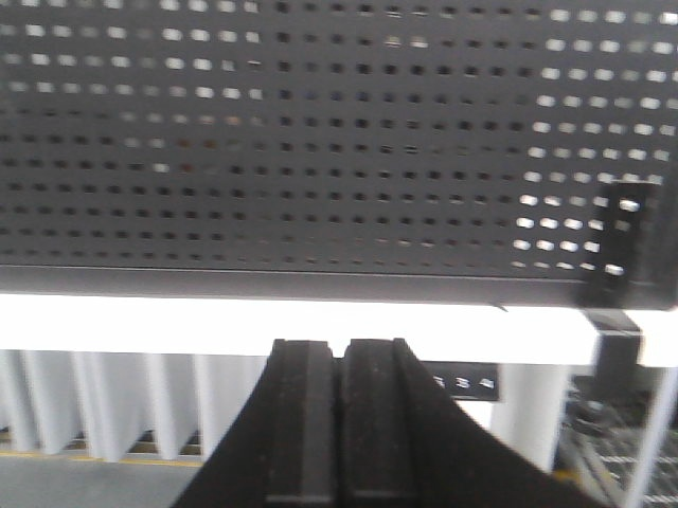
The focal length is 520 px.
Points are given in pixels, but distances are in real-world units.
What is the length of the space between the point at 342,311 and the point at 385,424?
29.5 centimetres

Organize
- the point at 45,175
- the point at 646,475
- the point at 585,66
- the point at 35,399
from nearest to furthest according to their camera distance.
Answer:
1. the point at 585,66
2. the point at 45,175
3. the point at 646,475
4. the point at 35,399

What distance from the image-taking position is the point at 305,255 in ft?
1.231

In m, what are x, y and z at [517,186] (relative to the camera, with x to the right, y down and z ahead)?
(0.119, -0.034, 0.349)

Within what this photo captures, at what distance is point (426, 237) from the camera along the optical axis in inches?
14.52

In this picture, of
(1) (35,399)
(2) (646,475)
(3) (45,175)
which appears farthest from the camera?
(1) (35,399)

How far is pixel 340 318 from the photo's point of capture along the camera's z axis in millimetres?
374

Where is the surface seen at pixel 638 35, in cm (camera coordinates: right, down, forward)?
(17.8, -12.0, 31.3)

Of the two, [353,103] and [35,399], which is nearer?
[353,103]

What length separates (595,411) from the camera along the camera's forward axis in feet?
1.270

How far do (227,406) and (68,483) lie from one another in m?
0.401

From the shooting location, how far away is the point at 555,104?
0.328m

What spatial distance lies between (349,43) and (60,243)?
240mm

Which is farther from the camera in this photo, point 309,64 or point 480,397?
point 480,397

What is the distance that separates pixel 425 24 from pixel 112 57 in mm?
192

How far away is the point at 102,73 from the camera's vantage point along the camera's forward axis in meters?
0.330

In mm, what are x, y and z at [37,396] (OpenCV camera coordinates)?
(-688, 366, 1224)

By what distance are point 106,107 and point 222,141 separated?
7.5cm

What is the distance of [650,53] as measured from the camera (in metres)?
0.316

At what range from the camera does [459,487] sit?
66 millimetres

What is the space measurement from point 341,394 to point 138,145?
29.8cm

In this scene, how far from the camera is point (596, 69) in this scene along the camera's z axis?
0.320m
